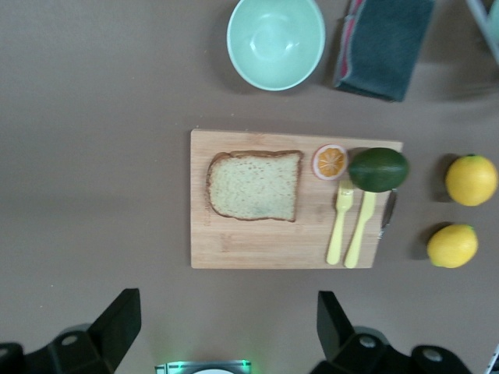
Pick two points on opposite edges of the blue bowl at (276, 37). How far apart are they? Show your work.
Physical size ≈ 12.0 cm
Edges: (228, 45), (323, 45)
Size in the image = 323 - 228 = 95 px
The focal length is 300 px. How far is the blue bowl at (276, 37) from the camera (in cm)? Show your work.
Distance = focal length * physical size / size in the image = 300 * 12.0 / 95 = 37.9 cm
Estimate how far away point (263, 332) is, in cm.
60.5
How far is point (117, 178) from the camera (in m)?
0.467
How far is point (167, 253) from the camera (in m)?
0.522
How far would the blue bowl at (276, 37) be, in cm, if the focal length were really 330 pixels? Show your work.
Distance = focal length * physical size / size in the image = 330 * 12.0 / 95 = 41.7 cm
